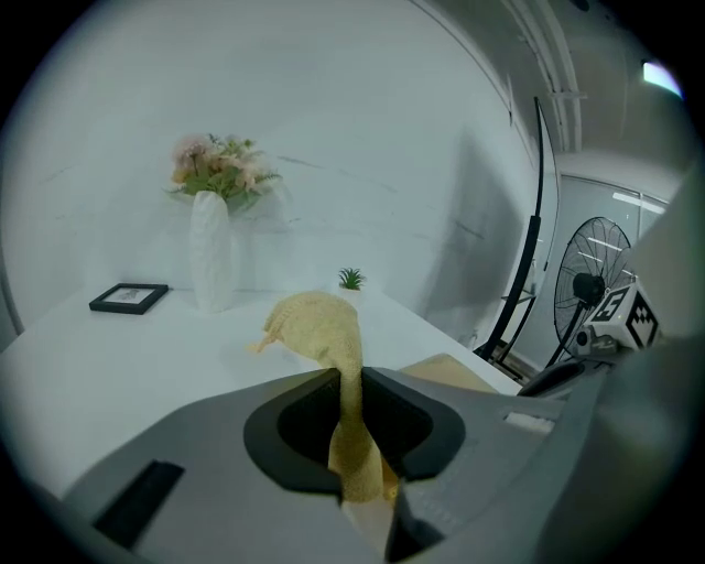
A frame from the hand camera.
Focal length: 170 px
Estimate the camera's range to point (325, 274). Use cm. Roughly is fine. Reply in plain English.
Close to 44 centimeters.
Checking: how far is the cloth at (322, 327) from my camera right now, in cm? Roughly is fine. Reply in plain English.
The depth is 11 centimeters.
If you measured straight from point (473, 280) to the cloth at (322, 327) with a ruler, what would you get, in cm? Roughly is fine. Reply in plain English.
About 107 centimeters.
Point (393, 174) or point (230, 297), farther from camera? Reply in plain English.
The more distant is point (393, 174).
